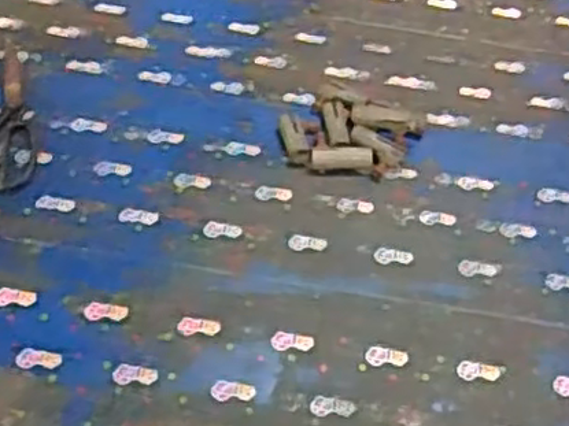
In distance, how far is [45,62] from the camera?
89.9cm

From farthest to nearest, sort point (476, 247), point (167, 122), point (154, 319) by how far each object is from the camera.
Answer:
point (167, 122), point (476, 247), point (154, 319)

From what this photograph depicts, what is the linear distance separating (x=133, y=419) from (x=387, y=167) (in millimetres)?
337

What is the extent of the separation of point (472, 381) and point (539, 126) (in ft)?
1.03

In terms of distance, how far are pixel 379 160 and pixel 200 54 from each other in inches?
9.62

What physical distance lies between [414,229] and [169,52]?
0.34 meters

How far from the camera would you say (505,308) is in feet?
2.41

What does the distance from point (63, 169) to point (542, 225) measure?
449 millimetres

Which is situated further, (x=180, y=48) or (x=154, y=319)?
(x=180, y=48)

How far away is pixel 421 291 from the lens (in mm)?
742

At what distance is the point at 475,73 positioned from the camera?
935mm

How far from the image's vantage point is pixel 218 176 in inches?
31.96

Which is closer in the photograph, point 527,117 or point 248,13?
point 527,117

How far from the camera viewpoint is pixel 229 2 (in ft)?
3.24

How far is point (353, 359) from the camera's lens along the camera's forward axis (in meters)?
0.69

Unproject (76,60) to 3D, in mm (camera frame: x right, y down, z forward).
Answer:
(-223, -163, 905)

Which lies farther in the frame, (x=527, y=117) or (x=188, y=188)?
(x=527, y=117)

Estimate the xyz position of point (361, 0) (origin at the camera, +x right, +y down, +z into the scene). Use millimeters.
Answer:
(92, -255, 1004)

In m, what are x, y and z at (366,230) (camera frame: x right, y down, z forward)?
(0.075, 0.015, 0.779)

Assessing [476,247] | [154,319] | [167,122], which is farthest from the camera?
[167,122]

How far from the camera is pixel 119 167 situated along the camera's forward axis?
0.81 meters

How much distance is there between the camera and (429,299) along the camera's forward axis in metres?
0.74

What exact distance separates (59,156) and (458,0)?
51.5cm
